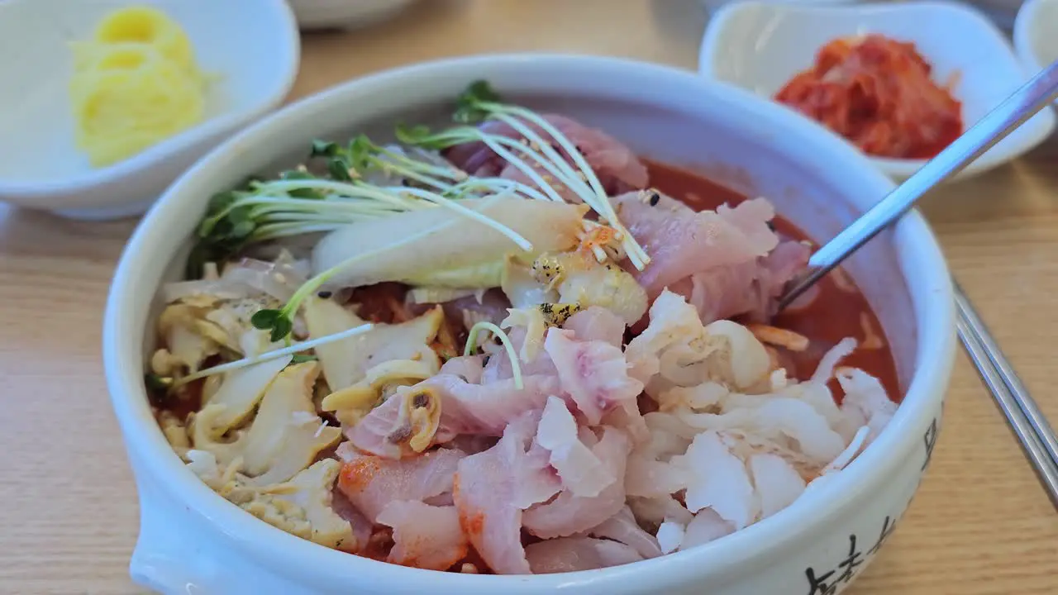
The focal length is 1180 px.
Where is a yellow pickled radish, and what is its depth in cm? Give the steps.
Location: (135, 85)
Edges: (97, 165), (166, 15)
Size in the image = sqrt((166 - 97)**2 + (165 - 15)**2) = 165 px
Real size ~ 5.9 cm
Depth = focal length * real size / size in the image = 1180 * 5.9 / 165 = 42.2 cm
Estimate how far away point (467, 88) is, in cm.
35.3
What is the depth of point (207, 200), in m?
0.318
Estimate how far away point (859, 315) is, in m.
0.316
